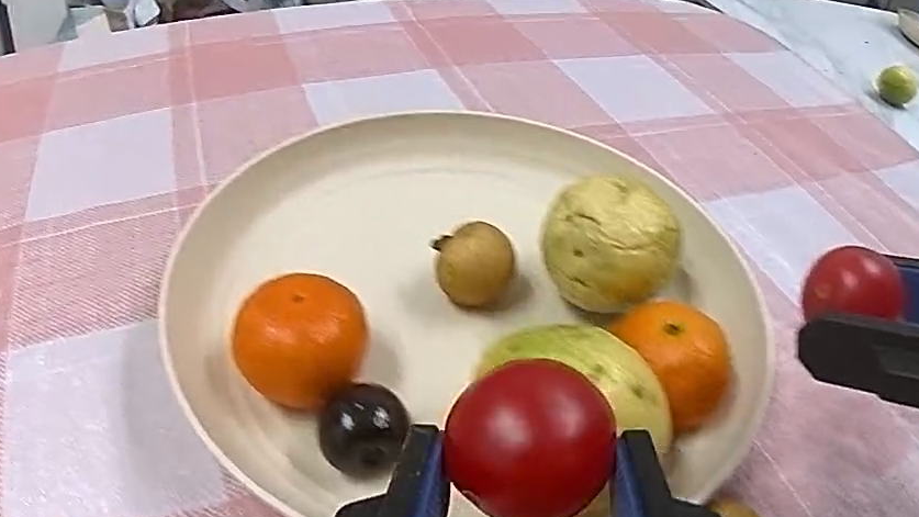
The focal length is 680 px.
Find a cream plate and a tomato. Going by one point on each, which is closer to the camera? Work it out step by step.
Cream plate: pixel (355, 200), depth ≈ 25.8 cm
Tomato: pixel (531, 434), depth ≈ 11.1 cm
Comparison: 11.1 < 25.8
Closer to the camera: tomato
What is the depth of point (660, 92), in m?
0.390
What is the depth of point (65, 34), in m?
0.963
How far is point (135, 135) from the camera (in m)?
0.281
